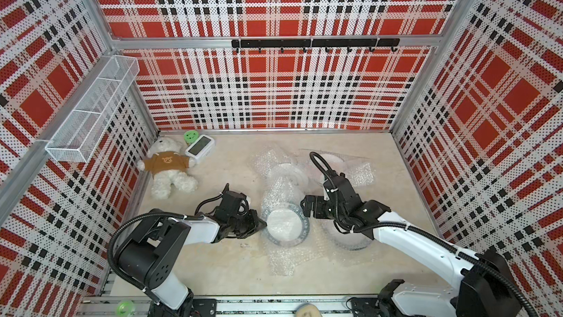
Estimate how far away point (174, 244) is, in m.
0.473
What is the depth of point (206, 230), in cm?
64.7
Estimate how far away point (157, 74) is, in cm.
103.5
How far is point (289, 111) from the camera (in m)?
1.224
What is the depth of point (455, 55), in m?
0.882
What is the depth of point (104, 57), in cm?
88.4
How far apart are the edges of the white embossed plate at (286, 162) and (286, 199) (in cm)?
18.0
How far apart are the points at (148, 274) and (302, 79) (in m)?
0.900
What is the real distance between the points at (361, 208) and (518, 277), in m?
0.489
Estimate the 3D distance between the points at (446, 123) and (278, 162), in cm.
63.8
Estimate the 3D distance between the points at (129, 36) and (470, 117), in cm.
119.3
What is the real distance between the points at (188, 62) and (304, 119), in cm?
59.8
